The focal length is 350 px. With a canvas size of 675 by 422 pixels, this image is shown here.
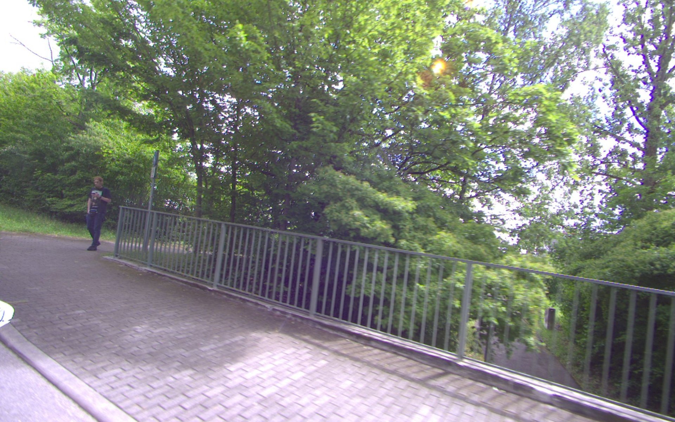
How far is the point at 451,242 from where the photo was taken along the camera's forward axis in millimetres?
5069

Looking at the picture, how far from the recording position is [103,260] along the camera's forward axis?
24.4 feet

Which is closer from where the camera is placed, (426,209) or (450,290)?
(450,290)

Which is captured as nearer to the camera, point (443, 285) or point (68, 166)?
point (443, 285)

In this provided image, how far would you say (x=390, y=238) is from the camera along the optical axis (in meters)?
4.85

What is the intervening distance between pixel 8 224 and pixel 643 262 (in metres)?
18.2

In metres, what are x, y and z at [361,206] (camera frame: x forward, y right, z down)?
(5.24, 0.34, -0.20)

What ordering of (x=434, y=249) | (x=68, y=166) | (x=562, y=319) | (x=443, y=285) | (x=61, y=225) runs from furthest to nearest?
1. (x=562, y=319)
2. (x=68, y=166)
3. (x=61, y=225)
4. (x=434, y=249)
5. (x=443, y=285)

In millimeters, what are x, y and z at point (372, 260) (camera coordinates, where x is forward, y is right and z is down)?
(5142, 495, 565)

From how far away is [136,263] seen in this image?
27.0 feet

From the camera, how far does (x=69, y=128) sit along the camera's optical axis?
45.4 feet

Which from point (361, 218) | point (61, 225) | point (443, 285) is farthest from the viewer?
point (61, 225)

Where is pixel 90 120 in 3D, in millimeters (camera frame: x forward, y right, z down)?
(11960, -8564, -3326)

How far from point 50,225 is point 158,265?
6.43m

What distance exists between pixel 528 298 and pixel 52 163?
1593 centimetres

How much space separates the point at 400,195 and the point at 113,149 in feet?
40.3

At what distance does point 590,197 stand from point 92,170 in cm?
2679

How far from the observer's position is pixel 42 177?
45.5 ft

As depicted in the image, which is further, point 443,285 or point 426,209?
point 426,209

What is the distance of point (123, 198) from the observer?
1381cm

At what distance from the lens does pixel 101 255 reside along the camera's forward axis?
8.07 meters

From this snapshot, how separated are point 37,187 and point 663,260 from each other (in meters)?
22.4

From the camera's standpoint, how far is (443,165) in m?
9.06
